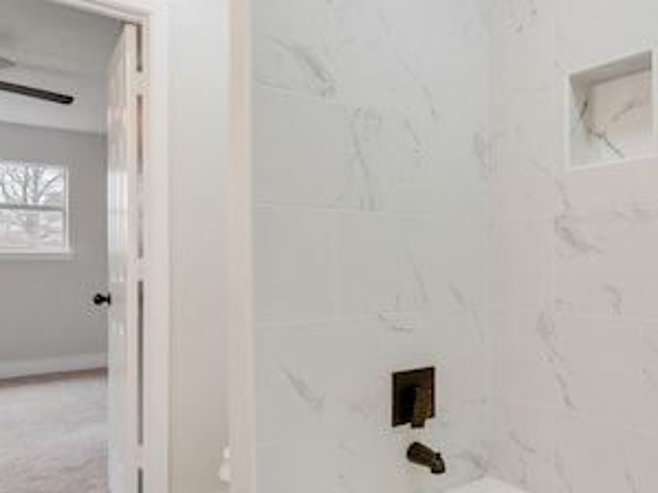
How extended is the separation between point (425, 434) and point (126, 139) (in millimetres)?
1735

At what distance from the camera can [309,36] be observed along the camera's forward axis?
1.56 metres

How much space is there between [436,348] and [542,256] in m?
0.44

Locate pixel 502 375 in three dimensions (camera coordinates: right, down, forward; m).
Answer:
(0.59, 0.43, 1.78)

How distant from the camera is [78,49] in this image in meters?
3.96

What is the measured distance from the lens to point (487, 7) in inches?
72.9

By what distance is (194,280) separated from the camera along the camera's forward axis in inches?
97.4

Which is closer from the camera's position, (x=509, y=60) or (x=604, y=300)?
(x=604, y=300)

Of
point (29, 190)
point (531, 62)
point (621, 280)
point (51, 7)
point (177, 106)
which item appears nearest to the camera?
point (621, 280)

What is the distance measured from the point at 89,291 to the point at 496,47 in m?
5.47

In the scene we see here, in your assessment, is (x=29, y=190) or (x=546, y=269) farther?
(x=29, y=190)

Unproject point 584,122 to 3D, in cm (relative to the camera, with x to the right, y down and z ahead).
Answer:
(77, -38, 157)

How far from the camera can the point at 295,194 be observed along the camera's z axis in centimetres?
153

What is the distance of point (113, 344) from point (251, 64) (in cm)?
185

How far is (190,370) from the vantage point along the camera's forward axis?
2.45 m

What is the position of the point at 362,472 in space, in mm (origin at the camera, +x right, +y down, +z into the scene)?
(111, 640, 1595)

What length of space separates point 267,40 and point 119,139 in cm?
145

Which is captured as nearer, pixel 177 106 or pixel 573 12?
pixel 573 12

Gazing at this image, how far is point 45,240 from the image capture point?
6271mm

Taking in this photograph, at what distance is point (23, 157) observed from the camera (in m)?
6.06

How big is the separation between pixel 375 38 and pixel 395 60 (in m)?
0.08

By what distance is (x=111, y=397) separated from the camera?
2.89 m

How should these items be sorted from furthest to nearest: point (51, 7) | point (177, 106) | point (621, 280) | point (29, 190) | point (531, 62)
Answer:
point (29, 190) > point (51, 7) > point (177, 106) > point (531, 62) > point (621, 280)
